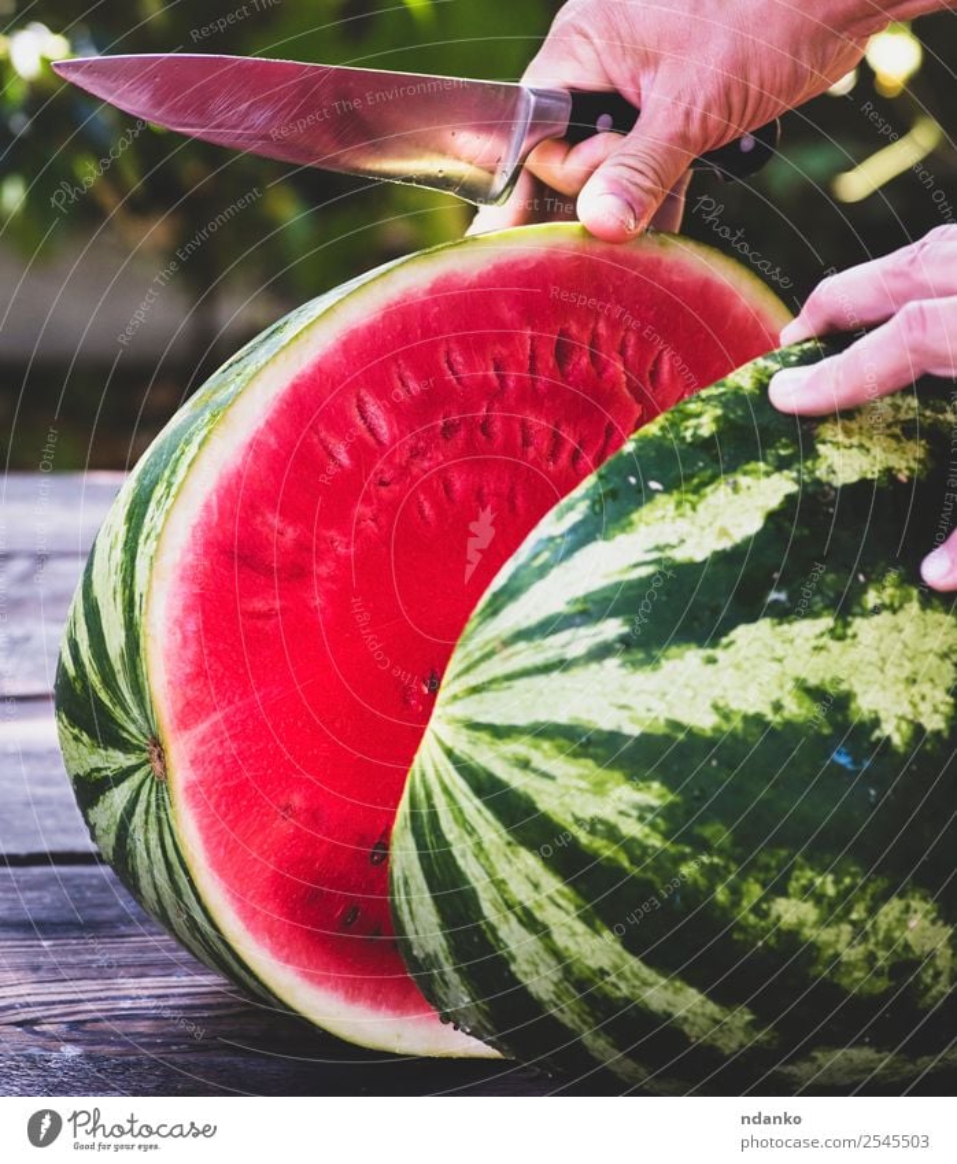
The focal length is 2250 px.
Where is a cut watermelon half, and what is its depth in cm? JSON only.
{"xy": [377, 568], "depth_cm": 83.4}
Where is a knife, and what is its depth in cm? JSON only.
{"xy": [372, 119], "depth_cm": 87.5}
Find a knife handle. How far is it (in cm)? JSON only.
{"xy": [625, 119], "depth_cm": 92.6}
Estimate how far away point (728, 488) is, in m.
0.769
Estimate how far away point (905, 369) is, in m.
0.784
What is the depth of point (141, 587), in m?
0.824
